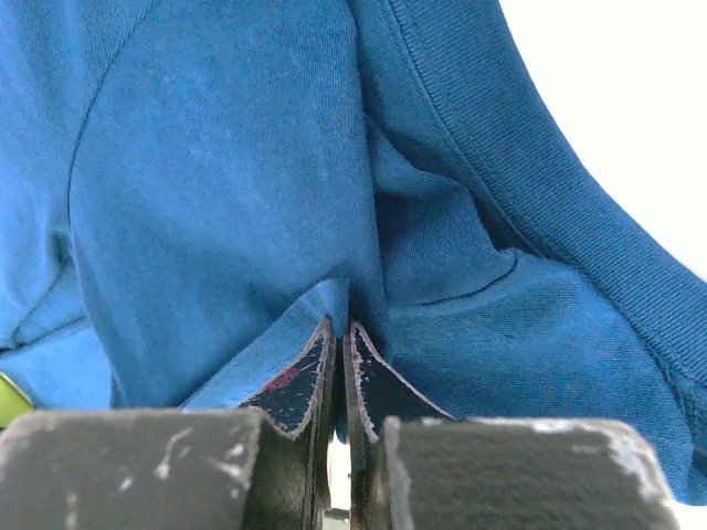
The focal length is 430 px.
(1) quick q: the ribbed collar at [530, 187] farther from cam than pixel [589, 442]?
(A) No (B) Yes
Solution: (B)
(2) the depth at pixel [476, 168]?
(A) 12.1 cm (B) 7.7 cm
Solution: (A)
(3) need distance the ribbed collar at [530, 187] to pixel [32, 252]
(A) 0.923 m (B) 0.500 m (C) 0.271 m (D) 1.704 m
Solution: (C)
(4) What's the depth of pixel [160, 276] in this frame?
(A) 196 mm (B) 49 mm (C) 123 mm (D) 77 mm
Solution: (A)
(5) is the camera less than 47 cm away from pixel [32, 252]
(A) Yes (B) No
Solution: (A)
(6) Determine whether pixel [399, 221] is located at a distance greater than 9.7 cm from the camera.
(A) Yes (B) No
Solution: (A)
